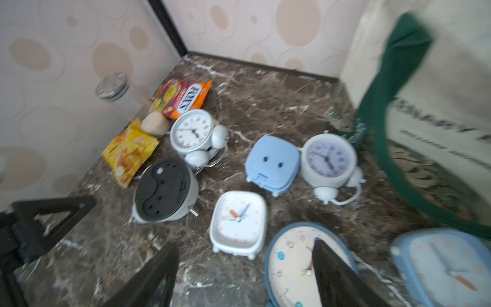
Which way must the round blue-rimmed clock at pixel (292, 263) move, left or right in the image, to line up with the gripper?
left
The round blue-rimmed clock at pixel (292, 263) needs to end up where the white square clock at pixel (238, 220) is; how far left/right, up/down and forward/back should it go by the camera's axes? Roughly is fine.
left 8 cm, up 4 cm, forward 4 cm
